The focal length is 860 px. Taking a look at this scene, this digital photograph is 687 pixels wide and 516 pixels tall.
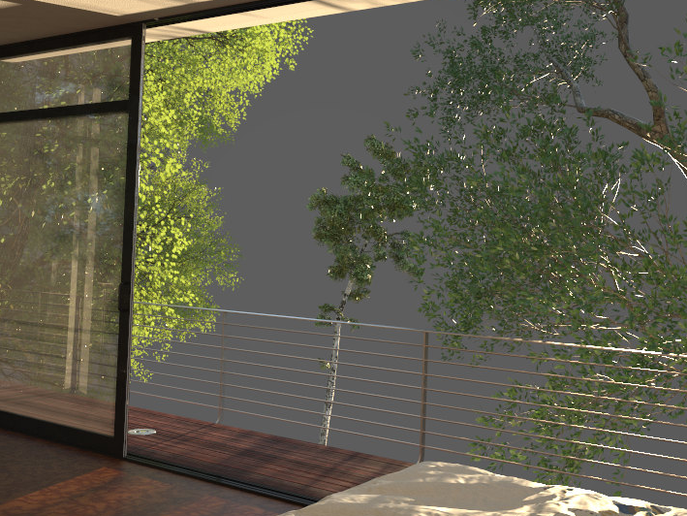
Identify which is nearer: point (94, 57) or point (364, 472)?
point (364, 472)

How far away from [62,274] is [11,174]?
87cm

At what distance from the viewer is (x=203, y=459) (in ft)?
16.4

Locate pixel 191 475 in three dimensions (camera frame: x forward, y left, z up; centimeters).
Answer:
(465, 79, -114)

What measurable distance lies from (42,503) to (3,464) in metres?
0.83

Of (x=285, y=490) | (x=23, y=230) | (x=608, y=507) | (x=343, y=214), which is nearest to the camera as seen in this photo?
(x=608, y=507)

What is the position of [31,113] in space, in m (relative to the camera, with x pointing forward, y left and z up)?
(5.62, 1.98, 0.92)

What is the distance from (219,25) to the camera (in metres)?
5.39

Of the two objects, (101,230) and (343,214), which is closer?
(101,230)

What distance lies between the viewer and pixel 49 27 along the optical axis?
16.8 ft

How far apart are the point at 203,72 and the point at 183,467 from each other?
25.6 feet

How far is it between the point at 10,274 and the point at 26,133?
91 centimetres

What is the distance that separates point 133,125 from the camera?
5001mm

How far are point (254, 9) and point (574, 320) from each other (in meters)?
5.58

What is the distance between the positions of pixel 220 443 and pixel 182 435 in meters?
0.35

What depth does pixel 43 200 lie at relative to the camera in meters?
5.54

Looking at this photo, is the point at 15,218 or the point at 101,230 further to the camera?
the point at 15,218

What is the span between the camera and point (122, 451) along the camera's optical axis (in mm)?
5006

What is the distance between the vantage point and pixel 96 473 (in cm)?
470

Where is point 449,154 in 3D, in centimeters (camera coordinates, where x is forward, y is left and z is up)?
(1081, -135, 132)

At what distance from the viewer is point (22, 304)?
222 inches

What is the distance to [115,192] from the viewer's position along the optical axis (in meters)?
5.10

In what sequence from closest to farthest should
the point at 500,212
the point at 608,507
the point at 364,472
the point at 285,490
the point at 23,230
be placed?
the point at 608,507 < the point at 285,490 < the point at 364,472 < the point at 23,230 < the point at 500,212
